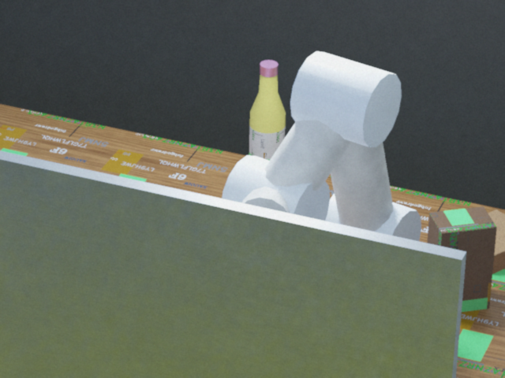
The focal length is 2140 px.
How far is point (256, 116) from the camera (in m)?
3.601
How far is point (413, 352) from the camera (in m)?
2.710
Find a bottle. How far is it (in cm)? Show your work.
Location: (267, 114)
Opposite edges: (251, 109), (284, 110)
Apparent size = sqrt((284 - 251)^2 + (110 - 109)^2) = 33 px
True size ≈ 5.6 cm
Depth = focal length * true size / apparent size = 2140 * 5.6 / 33 = 363.2 cm
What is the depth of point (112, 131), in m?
3.837
